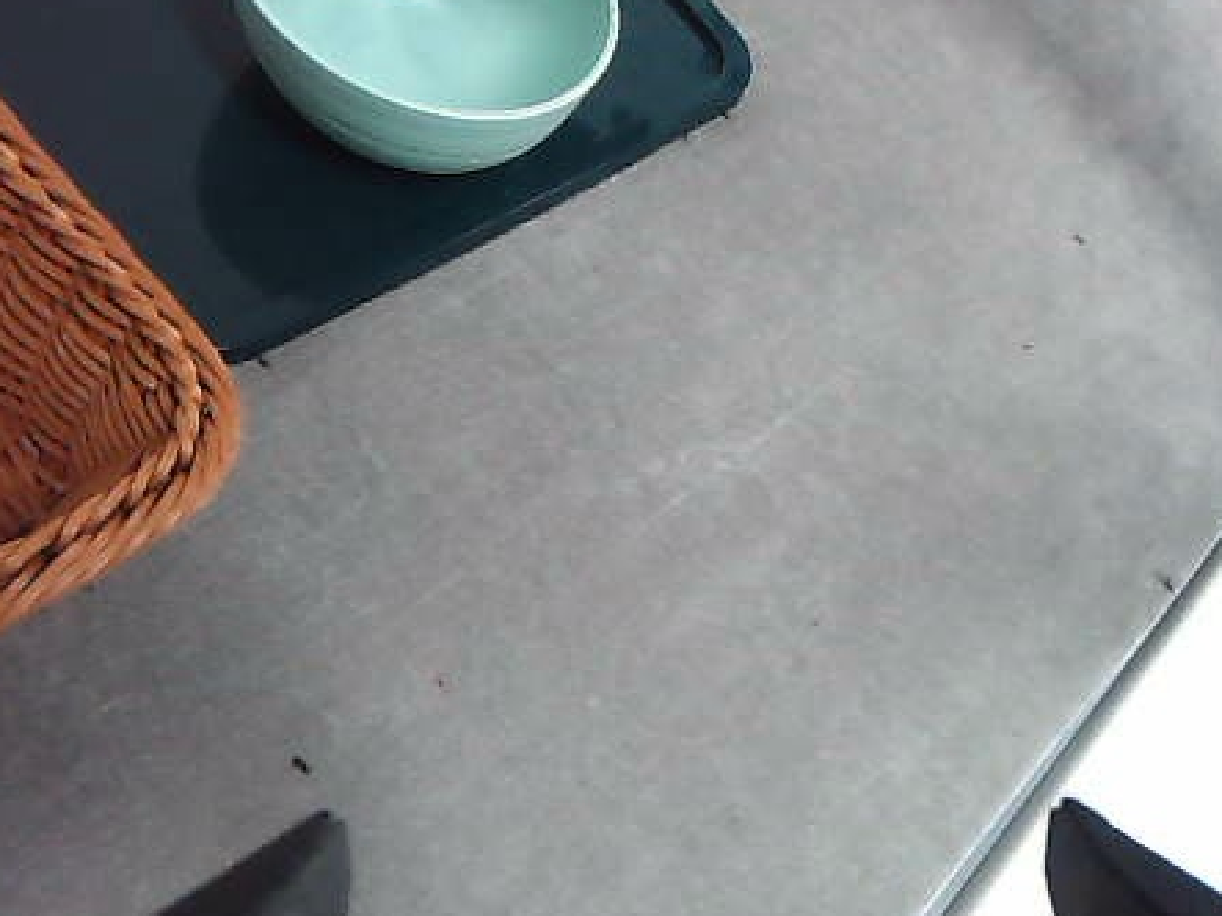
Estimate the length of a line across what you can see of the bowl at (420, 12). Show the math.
Real span ≈ 11.7 cm
Edge pixels: (241, 24), (619, 24)
Span in pixels = 619 - 241 = 378 px
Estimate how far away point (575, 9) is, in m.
0.424
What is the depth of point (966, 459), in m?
0.466
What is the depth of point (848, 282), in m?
0.481
